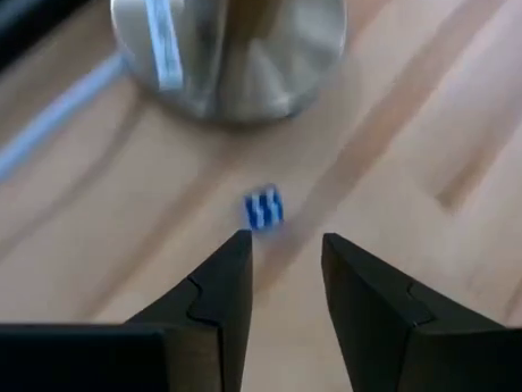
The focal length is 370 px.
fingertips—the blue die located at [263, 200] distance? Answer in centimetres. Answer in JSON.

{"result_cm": 4.4}

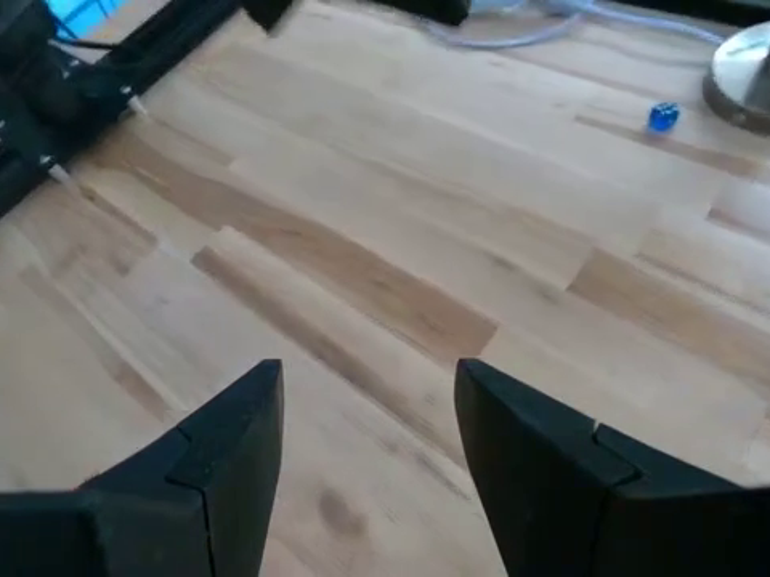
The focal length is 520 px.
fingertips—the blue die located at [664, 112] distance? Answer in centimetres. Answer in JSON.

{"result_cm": 37.4}

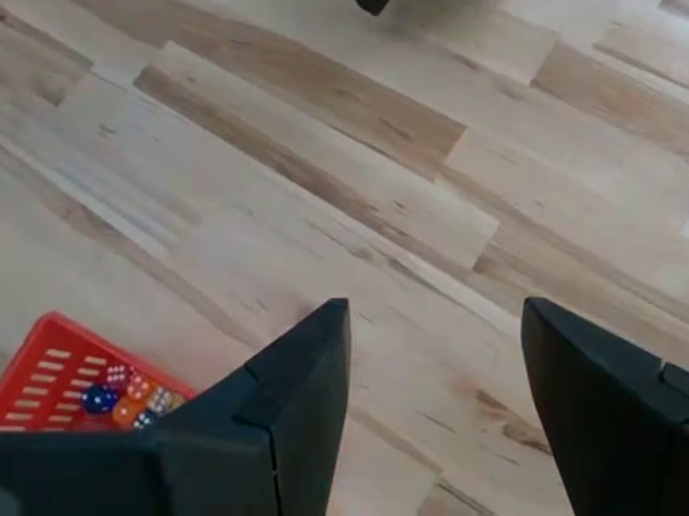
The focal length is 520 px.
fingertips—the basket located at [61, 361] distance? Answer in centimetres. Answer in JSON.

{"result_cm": 26.4}

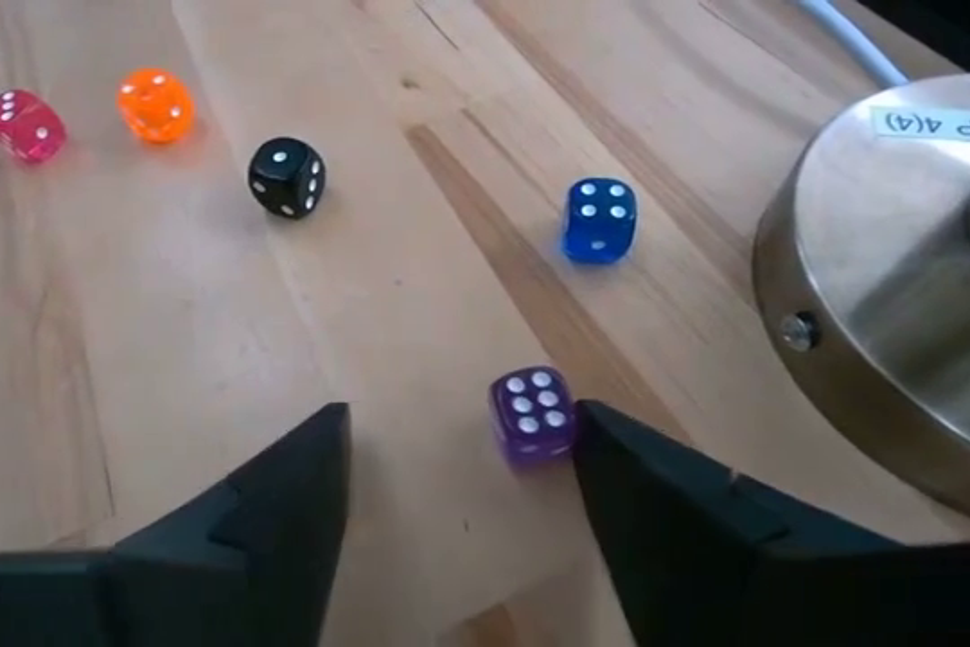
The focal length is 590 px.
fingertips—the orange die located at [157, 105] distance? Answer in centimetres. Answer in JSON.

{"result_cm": 11.8}

